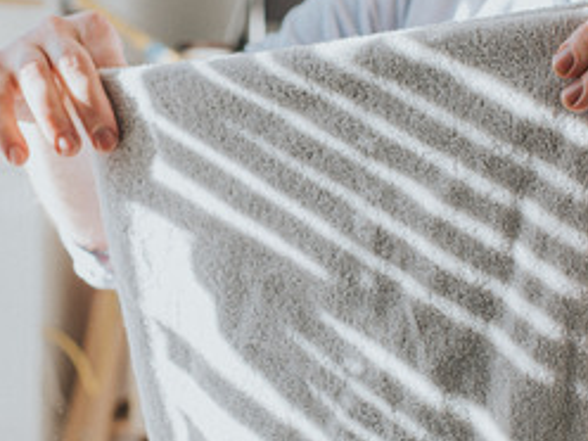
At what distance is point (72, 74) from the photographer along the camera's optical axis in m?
0.88

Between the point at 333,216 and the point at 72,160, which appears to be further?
the point at 72,160

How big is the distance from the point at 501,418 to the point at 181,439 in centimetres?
21

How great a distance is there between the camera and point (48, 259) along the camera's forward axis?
320 cm

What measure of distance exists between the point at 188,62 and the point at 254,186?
82 mm

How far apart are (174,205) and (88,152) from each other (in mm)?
125

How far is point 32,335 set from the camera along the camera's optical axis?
2.83 m

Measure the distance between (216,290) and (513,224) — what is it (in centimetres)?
18

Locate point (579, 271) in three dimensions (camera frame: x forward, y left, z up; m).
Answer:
(0.77, -0.15, -0.03)

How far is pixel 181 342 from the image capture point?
34.9 inches

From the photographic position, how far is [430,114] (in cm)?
80

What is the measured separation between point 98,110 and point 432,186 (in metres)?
0.21

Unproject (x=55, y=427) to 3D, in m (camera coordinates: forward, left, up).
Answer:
(3.25, 0.52, -0.45)

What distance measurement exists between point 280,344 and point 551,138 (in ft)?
0.64

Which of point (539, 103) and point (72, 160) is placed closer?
point (539, 103)

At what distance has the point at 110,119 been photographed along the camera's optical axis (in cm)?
88

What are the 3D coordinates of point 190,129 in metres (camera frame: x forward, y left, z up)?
(0.86, 0.06, 0.05)

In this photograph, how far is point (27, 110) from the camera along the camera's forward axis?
3.10ft

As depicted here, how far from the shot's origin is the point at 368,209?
2.69 feet

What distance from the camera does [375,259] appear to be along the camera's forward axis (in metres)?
0.82
